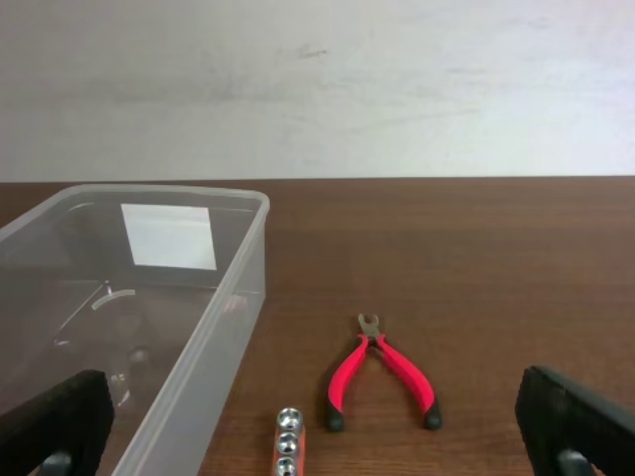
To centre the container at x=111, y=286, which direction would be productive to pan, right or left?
left

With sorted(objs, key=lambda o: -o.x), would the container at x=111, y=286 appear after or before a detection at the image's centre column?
after

